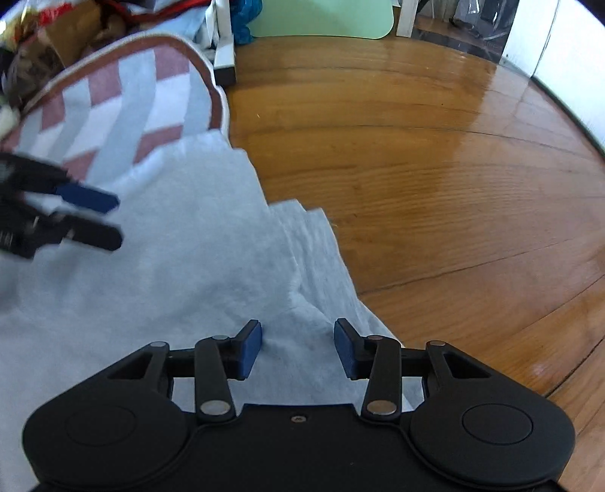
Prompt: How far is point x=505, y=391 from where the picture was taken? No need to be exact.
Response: Around 5 cm

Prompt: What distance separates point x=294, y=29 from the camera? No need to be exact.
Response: Around 50 cm

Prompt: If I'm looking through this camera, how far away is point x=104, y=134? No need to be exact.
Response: Around 28 cm

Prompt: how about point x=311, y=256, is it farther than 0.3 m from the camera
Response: No

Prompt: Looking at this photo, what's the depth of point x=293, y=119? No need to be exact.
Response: Around 29 cm

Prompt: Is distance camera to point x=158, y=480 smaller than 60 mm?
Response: Yes

